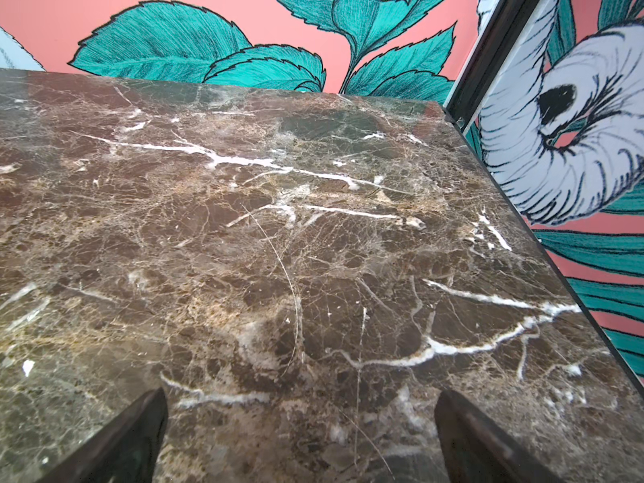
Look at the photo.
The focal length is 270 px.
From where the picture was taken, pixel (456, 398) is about 8.9 centimetres away.
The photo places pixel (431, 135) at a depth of 33.5 centimetres.
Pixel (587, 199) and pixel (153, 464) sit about 38.5 centimetres from each other.
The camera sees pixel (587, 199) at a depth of 28.6 centimetres.
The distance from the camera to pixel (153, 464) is 8.1 centimetres.
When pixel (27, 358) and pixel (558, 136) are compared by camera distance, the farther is pixel (558, 136).
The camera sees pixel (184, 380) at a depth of 13.9 centimetres.
